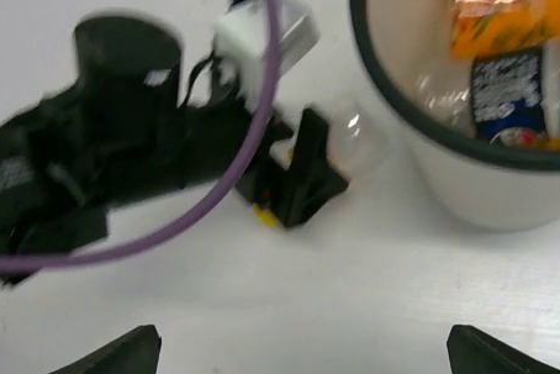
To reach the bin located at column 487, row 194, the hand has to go right.
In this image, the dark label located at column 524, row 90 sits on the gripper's right.
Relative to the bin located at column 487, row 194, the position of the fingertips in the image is lower.
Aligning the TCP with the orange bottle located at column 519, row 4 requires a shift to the right.
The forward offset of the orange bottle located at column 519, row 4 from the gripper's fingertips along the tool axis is 21.9 cm.
